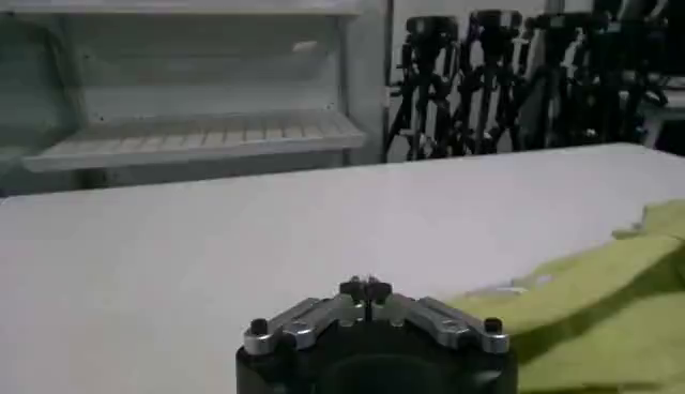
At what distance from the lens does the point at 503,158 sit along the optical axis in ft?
2.21

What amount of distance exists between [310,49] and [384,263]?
3.674 ft

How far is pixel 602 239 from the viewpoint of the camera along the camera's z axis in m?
0.41

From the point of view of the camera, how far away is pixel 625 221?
453 millimetres

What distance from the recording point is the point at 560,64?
1.31m

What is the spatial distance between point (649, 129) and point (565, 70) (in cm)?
40.9

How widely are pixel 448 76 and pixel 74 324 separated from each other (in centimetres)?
105.9

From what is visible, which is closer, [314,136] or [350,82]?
[314,136]

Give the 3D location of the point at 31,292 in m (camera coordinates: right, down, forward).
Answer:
(-0.291, 0.085, 0.327)

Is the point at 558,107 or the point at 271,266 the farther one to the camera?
the point at 558,107

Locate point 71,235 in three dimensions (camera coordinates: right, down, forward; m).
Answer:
(-0.328, 0.040, 0.422)

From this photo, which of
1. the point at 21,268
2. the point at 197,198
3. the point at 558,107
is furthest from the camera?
the point at 558,107

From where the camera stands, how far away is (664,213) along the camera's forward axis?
17.41 inches

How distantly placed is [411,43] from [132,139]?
3.111 ft

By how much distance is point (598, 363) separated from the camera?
0.25 m

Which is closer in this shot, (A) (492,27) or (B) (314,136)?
(B) (314,136)

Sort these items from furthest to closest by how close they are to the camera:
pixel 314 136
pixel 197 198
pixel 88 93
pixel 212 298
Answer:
pixel 88 93 → pixel 314 136 → pixel 197 198 → pixel 212 298

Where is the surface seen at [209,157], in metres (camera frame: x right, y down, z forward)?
(-0.371, -0.121, 0.975)

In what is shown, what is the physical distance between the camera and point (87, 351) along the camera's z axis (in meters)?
0.27

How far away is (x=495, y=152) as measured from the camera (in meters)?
1.36

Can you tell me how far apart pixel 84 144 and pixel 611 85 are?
1.80 m

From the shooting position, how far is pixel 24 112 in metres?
0.98

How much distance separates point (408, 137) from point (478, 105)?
0.927 feet
